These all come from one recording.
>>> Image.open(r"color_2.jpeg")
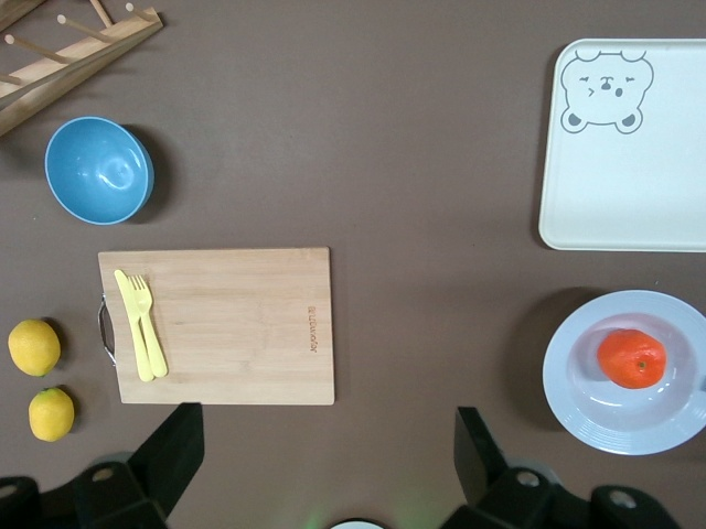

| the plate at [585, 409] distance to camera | 0.626 m |
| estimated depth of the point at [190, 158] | 0.583 m |
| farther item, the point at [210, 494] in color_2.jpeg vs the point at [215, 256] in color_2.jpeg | the point at [210, 494] in color_2.jpeg |
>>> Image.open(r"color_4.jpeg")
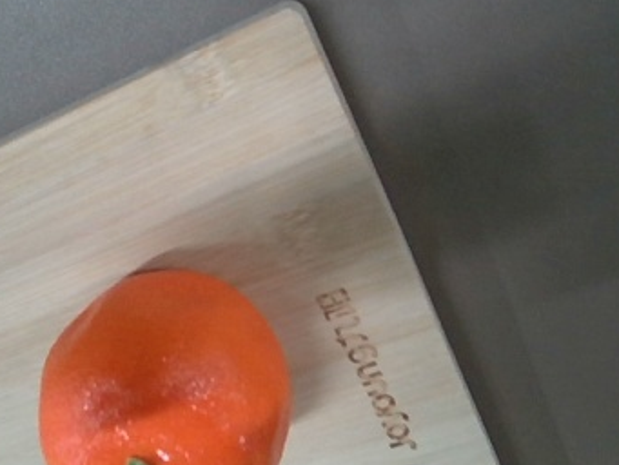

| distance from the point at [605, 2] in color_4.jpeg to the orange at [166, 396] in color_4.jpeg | 0.159 m |
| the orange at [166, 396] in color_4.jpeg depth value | 0.176 m |
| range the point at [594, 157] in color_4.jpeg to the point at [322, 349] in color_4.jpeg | 0.103 m |
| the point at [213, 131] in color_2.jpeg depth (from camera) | 0.574 m |
